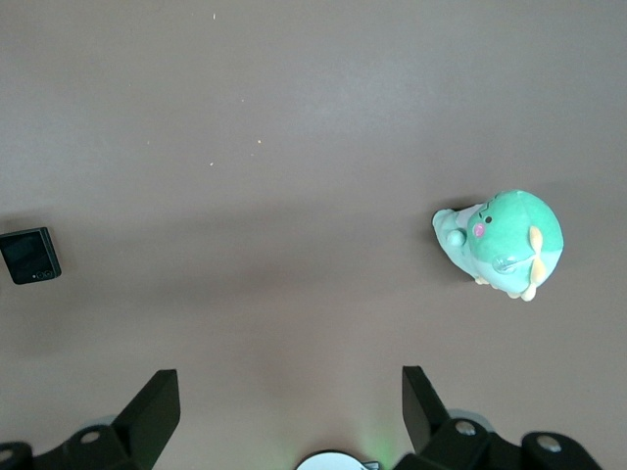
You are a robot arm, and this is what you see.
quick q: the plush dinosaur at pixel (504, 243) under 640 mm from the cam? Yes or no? Yes
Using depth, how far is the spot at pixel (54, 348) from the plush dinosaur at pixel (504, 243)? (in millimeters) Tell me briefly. Best guess: 720 mm.
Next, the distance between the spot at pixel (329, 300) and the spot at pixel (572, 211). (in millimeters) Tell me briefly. Straight line: 410 mm.
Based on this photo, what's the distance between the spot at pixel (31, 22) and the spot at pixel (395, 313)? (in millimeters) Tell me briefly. roughly 690 mm
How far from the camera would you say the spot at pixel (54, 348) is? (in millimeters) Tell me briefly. Estimated at 644 mm.
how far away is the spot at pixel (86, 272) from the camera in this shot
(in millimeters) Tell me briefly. 613 mm.
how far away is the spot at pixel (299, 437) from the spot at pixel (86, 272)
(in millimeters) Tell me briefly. Estimated: 467 mm.
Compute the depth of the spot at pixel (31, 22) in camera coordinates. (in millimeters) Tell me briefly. About 528 mm.
